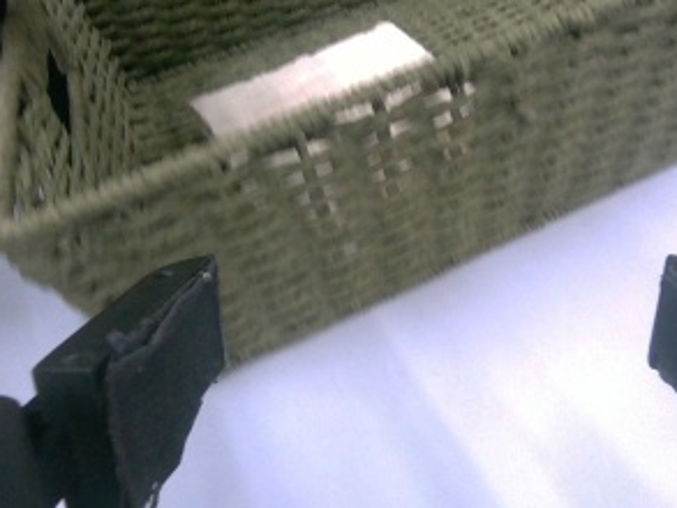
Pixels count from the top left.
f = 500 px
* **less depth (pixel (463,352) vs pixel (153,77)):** pixel (463,352)
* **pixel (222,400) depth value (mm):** 230
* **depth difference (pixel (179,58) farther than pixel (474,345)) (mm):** 160
